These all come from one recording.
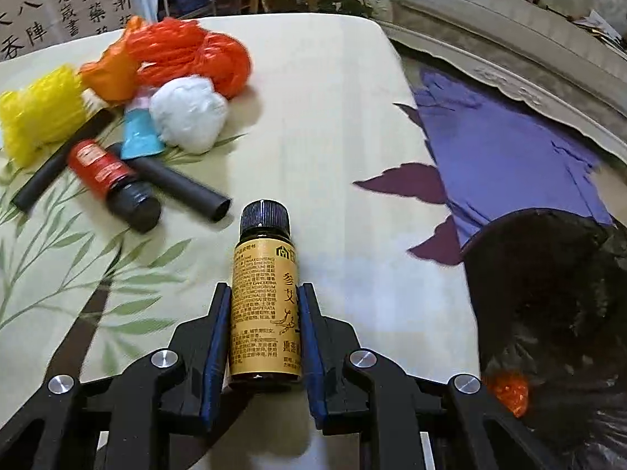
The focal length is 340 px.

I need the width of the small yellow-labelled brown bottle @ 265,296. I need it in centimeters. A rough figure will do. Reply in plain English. I'd put it at 2 centimetres.
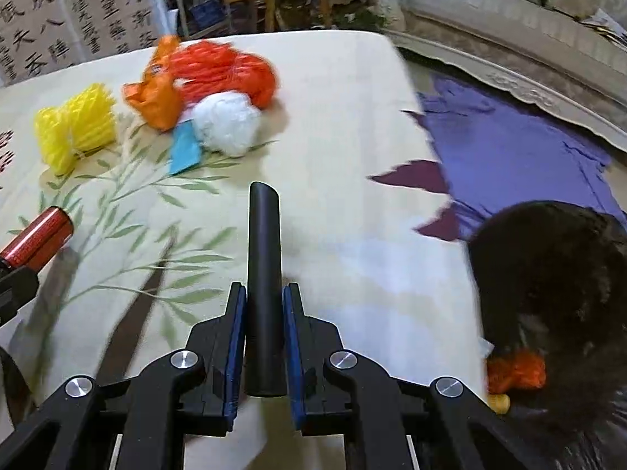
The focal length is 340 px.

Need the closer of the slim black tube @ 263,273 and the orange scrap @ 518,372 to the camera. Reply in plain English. The slim black tube, I think.
